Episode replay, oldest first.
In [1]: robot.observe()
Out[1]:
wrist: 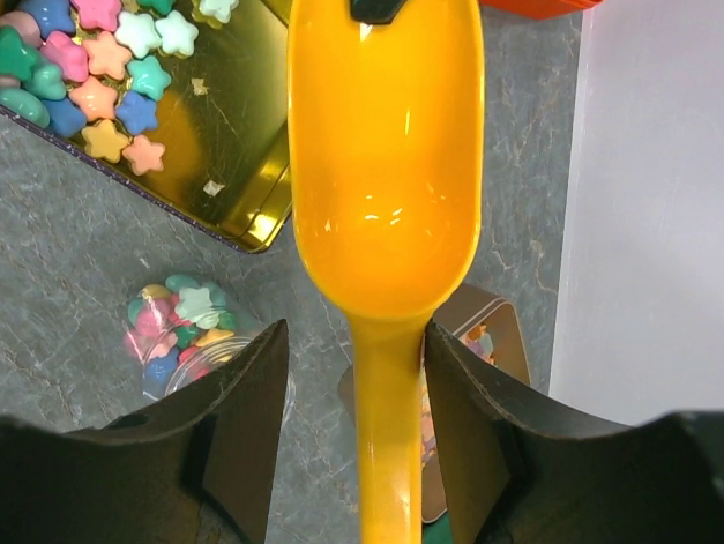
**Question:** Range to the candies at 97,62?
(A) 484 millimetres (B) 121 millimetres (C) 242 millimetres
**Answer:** (C)

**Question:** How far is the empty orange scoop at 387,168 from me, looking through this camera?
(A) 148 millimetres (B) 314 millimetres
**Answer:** (A)

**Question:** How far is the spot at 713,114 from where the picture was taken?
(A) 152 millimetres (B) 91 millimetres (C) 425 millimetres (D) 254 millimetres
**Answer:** (C)

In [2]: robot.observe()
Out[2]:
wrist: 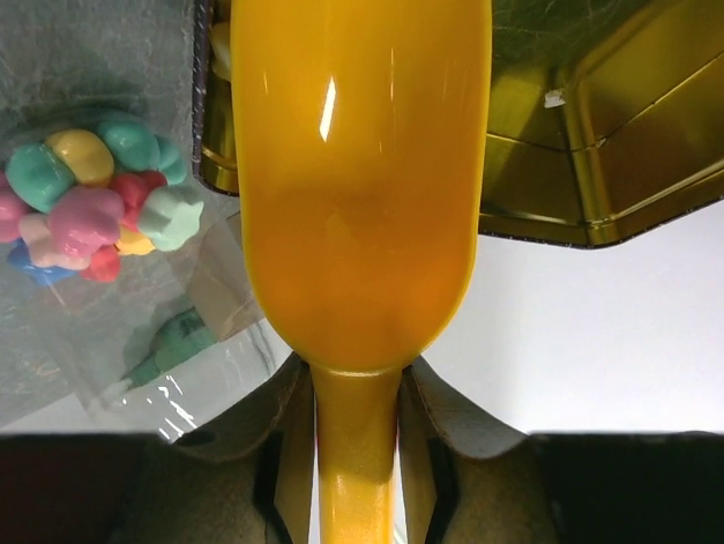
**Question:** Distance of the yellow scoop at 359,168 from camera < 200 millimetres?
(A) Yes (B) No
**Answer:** (A)

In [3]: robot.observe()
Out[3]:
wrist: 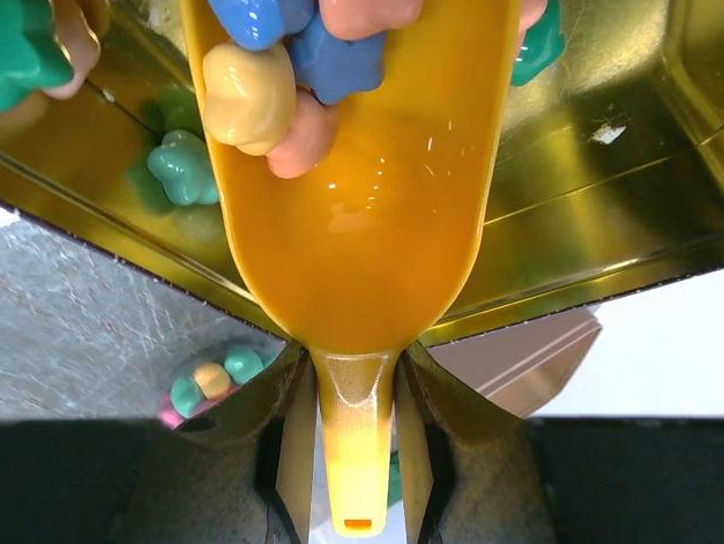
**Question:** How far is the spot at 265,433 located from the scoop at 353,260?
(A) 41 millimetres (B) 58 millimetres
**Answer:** (B)

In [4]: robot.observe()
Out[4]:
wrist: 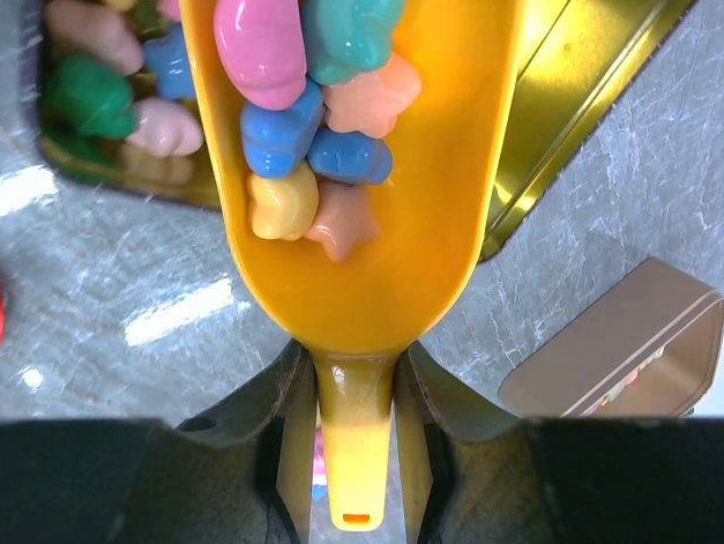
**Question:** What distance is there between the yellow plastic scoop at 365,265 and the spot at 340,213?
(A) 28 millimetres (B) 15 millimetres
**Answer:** (B)

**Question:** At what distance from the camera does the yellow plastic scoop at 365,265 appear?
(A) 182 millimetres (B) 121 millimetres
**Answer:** (B)

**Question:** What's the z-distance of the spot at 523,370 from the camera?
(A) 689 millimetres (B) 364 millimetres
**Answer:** (B)

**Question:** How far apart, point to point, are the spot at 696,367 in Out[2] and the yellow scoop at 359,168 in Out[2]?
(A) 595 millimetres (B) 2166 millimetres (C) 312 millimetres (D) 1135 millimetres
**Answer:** (A)

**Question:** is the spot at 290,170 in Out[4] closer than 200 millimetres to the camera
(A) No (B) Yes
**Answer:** (B)

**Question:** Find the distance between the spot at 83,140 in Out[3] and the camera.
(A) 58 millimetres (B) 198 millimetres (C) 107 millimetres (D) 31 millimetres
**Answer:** (C)

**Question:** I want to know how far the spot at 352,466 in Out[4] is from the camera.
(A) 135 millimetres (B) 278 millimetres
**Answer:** (A)

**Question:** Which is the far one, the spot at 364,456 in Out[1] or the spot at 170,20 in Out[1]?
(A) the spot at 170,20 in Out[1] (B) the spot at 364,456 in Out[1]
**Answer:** (A)

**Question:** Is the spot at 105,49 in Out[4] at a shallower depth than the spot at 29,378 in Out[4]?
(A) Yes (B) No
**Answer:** (A)

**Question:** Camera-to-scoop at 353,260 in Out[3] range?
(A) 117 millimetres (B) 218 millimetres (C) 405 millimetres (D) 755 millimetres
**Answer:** (A)

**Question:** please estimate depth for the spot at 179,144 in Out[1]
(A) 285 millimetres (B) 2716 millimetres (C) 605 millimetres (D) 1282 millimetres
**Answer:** (A)

